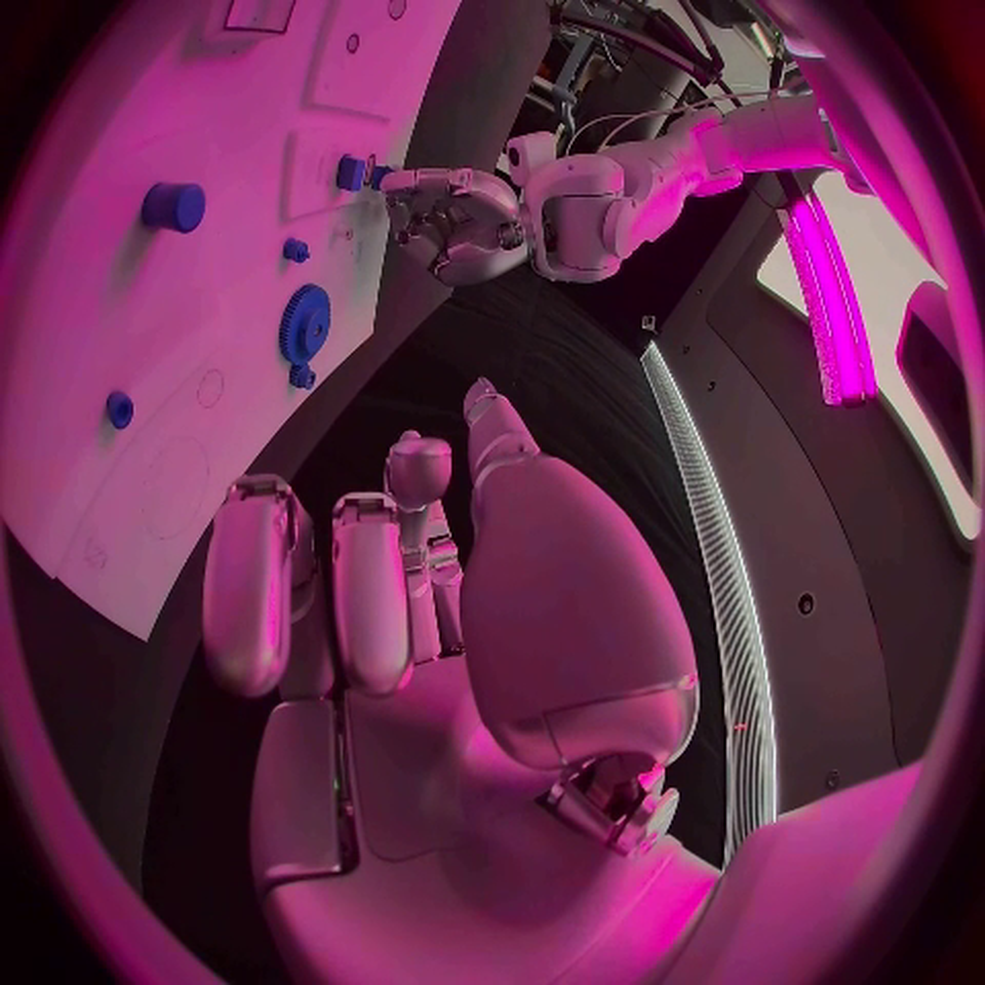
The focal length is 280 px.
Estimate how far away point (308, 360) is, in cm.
22.0
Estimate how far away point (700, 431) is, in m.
1.541
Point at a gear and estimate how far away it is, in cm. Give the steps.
Location: (304, 321)
Edge pixels: (304, 286), (304, 364)
Size in the image = 364 − 286 = 78 px
Real size ≈ 5.7 cm
Depth = focal length × real size / size in the image = 280 × 5.7 / 78 = 20.5 cm
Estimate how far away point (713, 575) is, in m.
1.102
